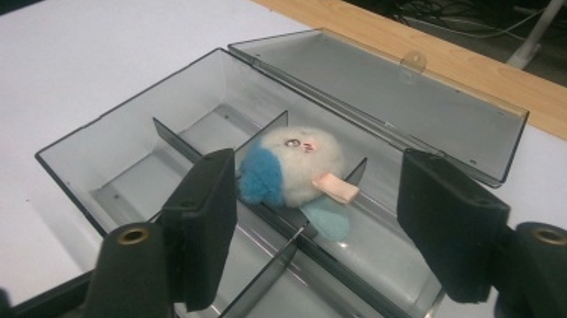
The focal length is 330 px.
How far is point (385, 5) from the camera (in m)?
1.694
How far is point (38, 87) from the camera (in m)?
0.270
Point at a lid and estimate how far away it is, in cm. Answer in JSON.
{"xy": [438, 118], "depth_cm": 23.3}
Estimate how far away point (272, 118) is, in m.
0.238
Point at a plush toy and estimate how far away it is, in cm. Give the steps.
Pixel: (291, 168)
Opposite edges: (290, 207), (324, 132)
Span in the image = √((324 − 290)² + (207 − 132)²) = 82 px
Real span ≈ 4.2 cm
Depth = focal length × real span ÷ span in the image = 330 × 4.2 ÷ 82 = 16.9 cm
